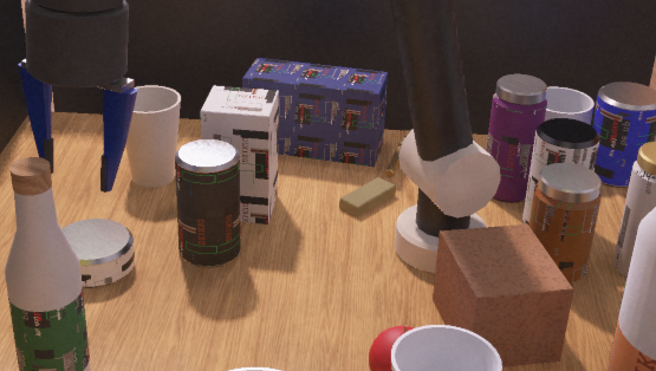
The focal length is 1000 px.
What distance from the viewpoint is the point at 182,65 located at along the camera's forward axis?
1.47 m

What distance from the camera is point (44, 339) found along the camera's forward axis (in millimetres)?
799

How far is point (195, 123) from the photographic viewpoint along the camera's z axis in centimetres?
132.9

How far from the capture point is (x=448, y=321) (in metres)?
0.96

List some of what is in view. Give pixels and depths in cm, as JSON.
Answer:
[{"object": "block", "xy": [368, 196], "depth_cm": 115.2}, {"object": "cup", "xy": [154, 136], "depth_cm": 113.9}, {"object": "can", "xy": [102, 251], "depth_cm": 100.1}]

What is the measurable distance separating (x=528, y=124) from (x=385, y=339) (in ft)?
1.20

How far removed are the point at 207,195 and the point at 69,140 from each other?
361 mm

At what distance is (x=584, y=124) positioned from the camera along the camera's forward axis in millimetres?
1091

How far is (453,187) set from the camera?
997 mm

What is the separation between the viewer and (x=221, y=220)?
101.5cm

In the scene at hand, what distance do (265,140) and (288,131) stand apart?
0.18 metres

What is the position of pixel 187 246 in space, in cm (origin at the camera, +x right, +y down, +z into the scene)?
(-14.6, 6.3, 103.4)

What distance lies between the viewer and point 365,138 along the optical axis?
1.23m

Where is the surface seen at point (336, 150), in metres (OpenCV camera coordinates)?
(0.010, -0.043, 1.242)
